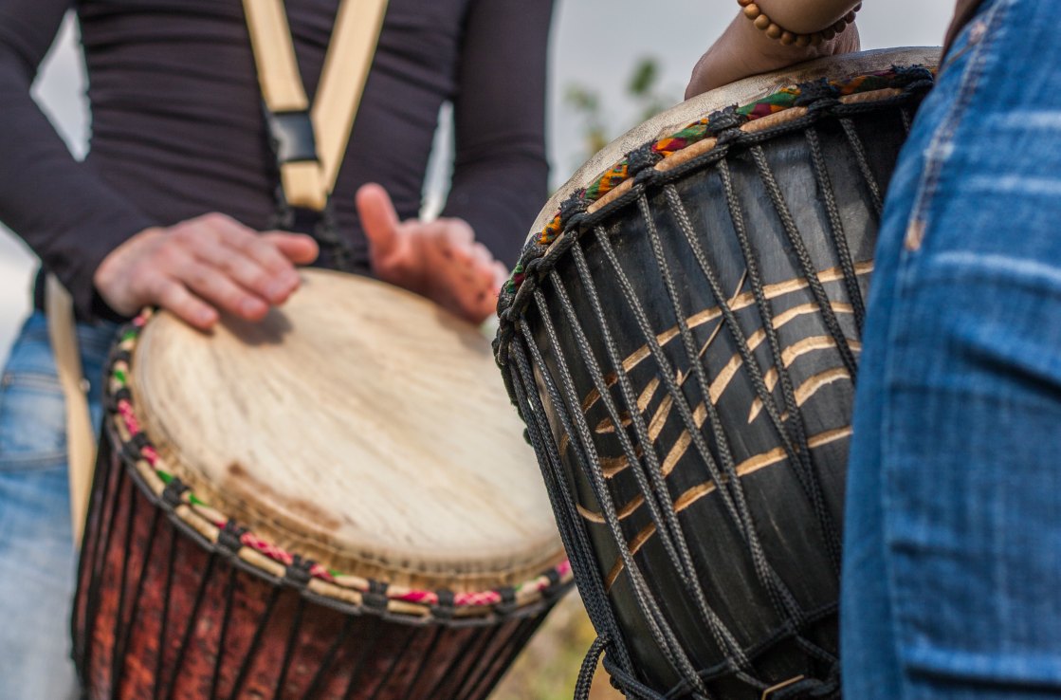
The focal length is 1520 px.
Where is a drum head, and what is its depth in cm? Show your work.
Pixel: (351, 436)
Endpoints: (138, 343), (552, 522)
Size in the image = √((552 - 138)² + (522 - 343)²) = 451 px
Real size ≈ 30.9 cm
Distance = focal length · real size / size in the image = 1520 · 30.9 / 451 = 104.1 cm
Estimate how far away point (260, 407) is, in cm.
102.9
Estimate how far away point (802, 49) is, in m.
0.75
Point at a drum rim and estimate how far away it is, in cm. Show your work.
Pixel: (286, 560)
Endpoints: (108, 430), (532, 614)
Size in the image = √((532 - 108)² + (614 - 430)²) = 462 px
Real size ≈ 30.1 cm
Distance = focal length · real size / size in the image = 1520 · 30.1 / 462 = 99.0 cm
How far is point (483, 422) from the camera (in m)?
1.12
